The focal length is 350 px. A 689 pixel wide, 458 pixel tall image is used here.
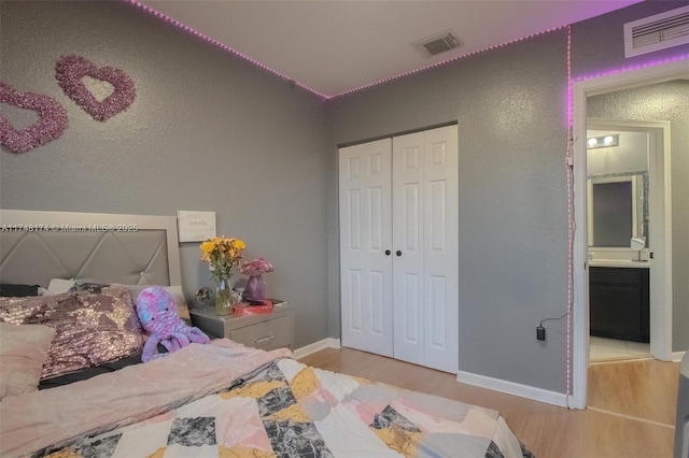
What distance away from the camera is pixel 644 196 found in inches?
148

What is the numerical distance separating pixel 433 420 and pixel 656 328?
3.38m

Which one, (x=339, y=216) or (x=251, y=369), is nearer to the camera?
(x=251, y=369)

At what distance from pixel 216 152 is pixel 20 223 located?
1.25m

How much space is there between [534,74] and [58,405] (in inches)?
123

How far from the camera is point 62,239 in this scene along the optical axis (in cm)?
180

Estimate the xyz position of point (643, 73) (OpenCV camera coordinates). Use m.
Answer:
(1.83, -0.95, 2.12)

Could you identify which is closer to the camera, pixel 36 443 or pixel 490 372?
pixel 36 443

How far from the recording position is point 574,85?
2336 mm

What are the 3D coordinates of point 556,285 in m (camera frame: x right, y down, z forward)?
(1.47, 0.39, 2.40)

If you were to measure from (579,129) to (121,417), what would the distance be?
287 cm

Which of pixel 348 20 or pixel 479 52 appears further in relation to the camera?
pixel 479 52

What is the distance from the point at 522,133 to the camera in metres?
2.53

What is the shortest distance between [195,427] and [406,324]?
2390mm

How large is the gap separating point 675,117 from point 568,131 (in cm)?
176

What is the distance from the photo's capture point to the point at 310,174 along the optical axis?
11.3 ft

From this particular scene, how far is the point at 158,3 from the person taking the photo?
83.6 inches

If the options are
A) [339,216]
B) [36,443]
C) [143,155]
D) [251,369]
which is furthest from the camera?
[339,216]

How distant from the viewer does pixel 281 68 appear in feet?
9.67

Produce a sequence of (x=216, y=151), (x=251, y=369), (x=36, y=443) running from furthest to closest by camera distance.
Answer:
(x=216, y=151) → (x=251, y=369) → (x=36, y=443)

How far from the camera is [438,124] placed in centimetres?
292

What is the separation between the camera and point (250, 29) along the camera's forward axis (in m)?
2.37

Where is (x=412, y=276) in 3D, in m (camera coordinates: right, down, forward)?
(0.62, 0.43, 3.14)
